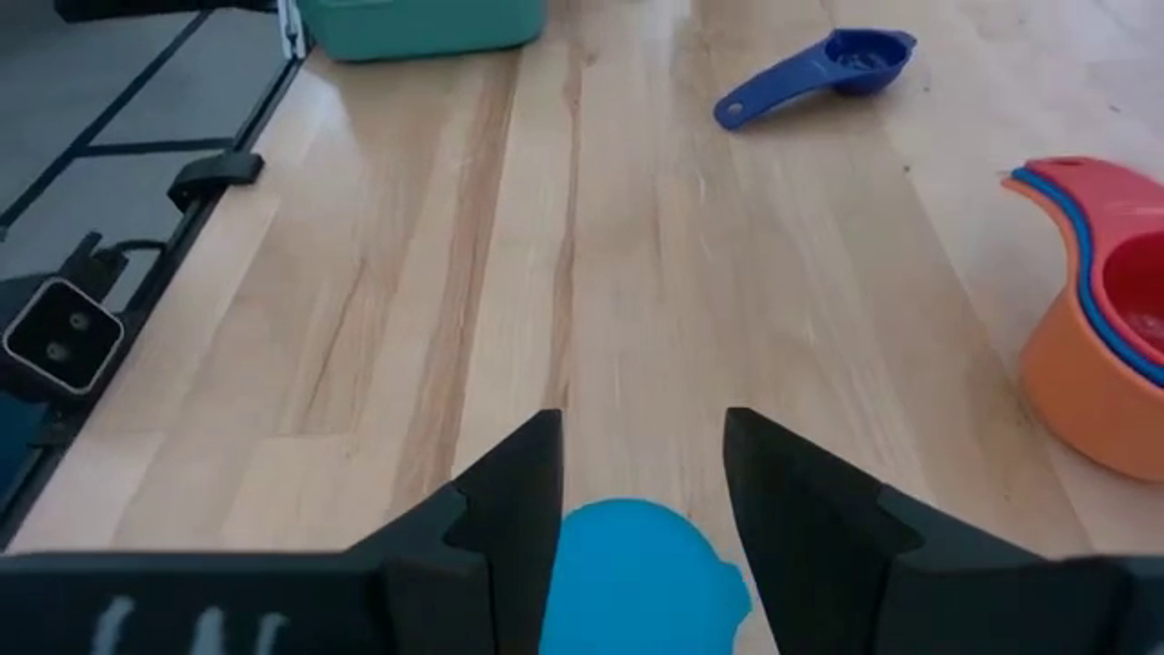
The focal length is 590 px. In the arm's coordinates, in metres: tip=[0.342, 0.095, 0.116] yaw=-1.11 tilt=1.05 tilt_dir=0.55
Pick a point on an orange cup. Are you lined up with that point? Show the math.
Orange cup: pixel (1092, 372)
Going straight down, the gripper lands at: (659, 566)
Error right in the picture ≈ 0.151 m
Error up in the picture ≈ 0.060 m
Picture right, in the arm's axes = (cos(yaw), sin(yaw)) = (cos(-1.11), sin(-1.11)) = (0.445, -0.896)
Picture up, in the arm's axes = (-sin(yaw), cos(yaw)) = (0.896, 0.445)
Move = error right × picture right + error up × picture up = 0.151 × (0.445, -0.896) + 0.060 × (0.896, 0.445) = (0.121, -0.109) m
New position = tip + move = (0.342, 0.095) + (0.121, -0.109) = (0.463, -0.014) m
Distance to move = √(0.121² + (-0.109)²) = 0.163 m
Lined up (within 0.02 m)? 0.163 ≥ 0.02, so no
